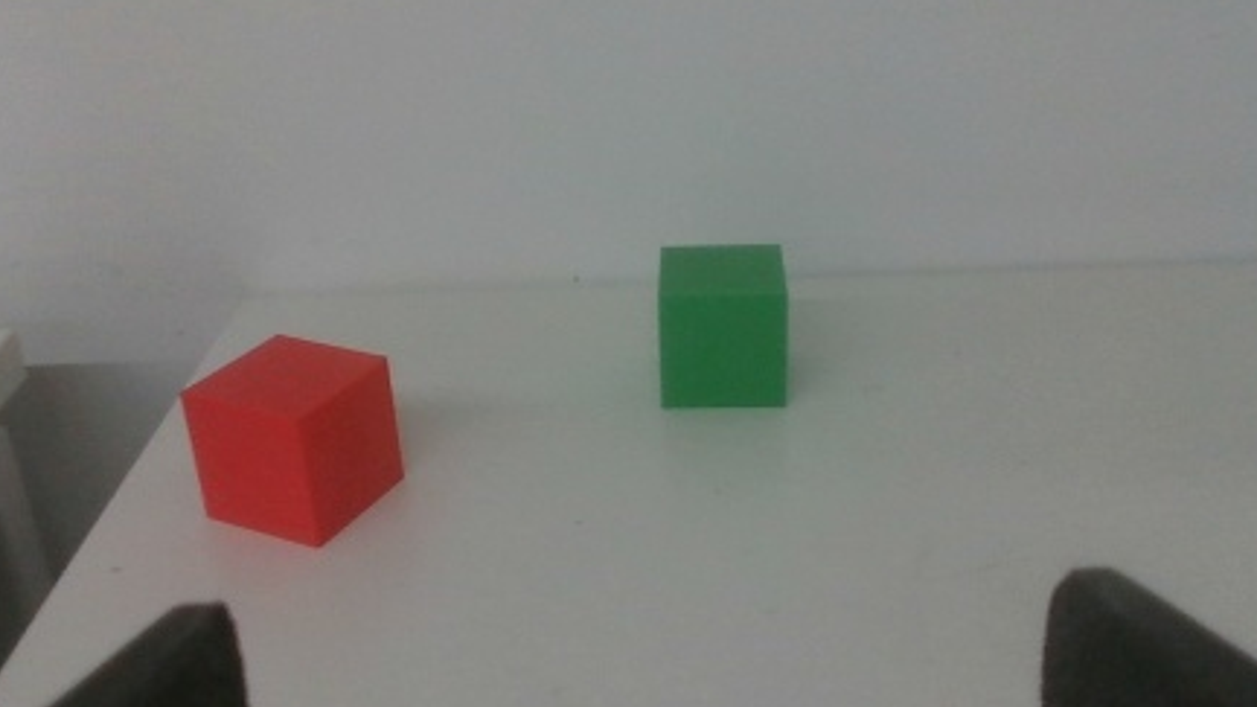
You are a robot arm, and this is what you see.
Tap the red cube seen at x=295, y=434 on its side nearest the green cube seen at x=720, y=283. Does it scoot left or right as the camera sees it?
Answer: Left
Reading the image from its right edge, does the green cube seen at x=720, y=283 come later than the red cube seen at x=295, y=434?
Answer: No
